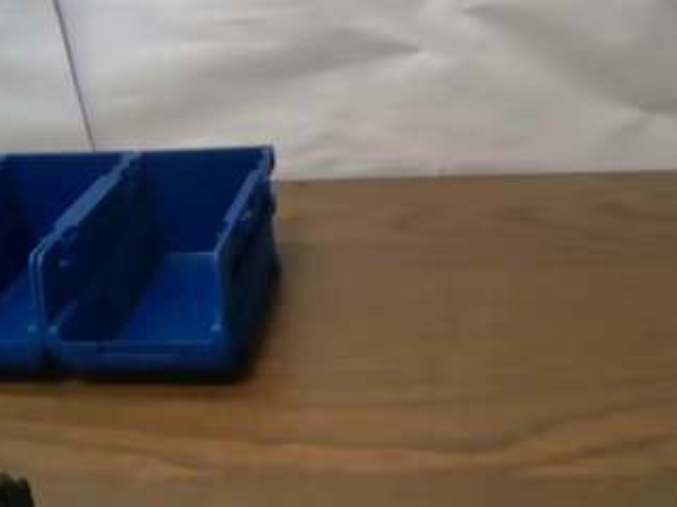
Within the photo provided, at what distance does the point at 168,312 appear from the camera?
1.461 ft

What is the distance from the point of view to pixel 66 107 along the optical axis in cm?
59.5

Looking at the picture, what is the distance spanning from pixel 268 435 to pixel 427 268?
0.593ft

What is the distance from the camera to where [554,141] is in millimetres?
573

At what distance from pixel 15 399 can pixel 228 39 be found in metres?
0.31

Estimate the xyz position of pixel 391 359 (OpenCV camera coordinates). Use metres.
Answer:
(0.030, 0.060, 0.393)

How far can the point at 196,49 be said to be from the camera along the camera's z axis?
560 mm

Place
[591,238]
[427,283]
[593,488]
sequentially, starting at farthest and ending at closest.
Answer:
1. [591,238]
2. [427,283]
3. [593,488]

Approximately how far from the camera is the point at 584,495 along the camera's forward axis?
0.982 ft

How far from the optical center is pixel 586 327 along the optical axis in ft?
1.33

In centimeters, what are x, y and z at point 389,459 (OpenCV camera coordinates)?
(2.4, 9.8, 32.7)

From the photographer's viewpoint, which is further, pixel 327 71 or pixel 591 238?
pixel 327 71

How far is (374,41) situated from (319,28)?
0.04 metres

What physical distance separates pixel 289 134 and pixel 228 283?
254 millimetres

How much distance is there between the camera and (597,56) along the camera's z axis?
53.6 cm

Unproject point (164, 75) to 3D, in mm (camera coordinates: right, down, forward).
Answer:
(-141, -145, 574)

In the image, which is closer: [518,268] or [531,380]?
[531,380]

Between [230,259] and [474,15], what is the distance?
29.2cm

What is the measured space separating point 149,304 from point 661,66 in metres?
0.42

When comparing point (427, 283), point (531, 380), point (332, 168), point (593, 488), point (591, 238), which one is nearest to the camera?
point (593, 488)

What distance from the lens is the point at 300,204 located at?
580mm

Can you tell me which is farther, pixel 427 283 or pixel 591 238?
pixel 591 238

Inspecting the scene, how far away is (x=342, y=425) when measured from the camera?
34.9 cm
